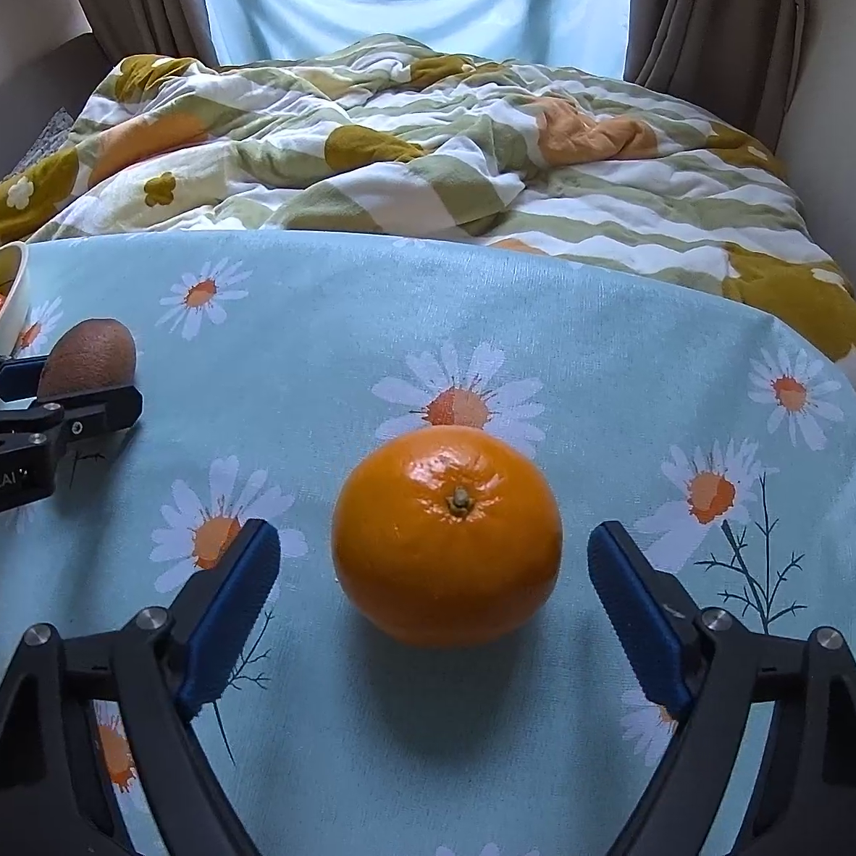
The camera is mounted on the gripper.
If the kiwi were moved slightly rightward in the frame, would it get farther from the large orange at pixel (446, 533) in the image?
No.
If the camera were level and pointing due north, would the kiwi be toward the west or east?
West.
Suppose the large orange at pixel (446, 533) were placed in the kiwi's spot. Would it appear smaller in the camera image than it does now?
Yes.
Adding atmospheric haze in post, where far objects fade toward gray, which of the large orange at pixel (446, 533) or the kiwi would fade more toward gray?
The kiwi.
